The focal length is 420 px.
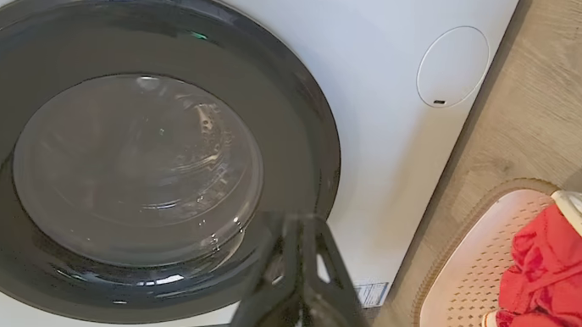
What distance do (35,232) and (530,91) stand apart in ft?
2.221

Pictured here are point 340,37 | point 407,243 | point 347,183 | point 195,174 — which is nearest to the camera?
point 340,37

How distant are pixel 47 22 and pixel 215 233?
357 millimetres

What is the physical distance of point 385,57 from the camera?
53.3cm

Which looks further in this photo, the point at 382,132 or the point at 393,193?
the point at 393,193

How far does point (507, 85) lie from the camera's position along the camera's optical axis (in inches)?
23.40

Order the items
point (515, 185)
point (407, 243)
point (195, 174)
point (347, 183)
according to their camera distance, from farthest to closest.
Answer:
point (407, 243), point (347, 183), point (195, 174), point (515, 185)

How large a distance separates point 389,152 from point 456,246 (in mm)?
188

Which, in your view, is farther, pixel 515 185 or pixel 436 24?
pixel 436 24

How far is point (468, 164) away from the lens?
25.97 inches

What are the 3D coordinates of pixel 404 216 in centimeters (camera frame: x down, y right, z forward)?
(9.0, 19.1, 70.7)

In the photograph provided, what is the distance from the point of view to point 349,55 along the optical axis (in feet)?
1.699

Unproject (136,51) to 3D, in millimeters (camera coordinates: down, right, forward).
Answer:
(-110, -151, 411)

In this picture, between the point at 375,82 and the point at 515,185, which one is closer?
the point at 515,185

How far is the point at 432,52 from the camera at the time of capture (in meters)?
0.547

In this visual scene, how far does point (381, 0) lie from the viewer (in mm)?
493

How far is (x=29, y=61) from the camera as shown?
1.320 ft

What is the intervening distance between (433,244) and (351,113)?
1.039ft

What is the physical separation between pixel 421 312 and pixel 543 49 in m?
0.379

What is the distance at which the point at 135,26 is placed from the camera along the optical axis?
39.3 centimetres

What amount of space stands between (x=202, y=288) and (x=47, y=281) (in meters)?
0.210

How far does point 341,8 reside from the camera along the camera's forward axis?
48.5 centimetres

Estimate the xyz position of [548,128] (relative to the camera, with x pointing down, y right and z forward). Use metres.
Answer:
(-0.045, 0.331, 0.531)
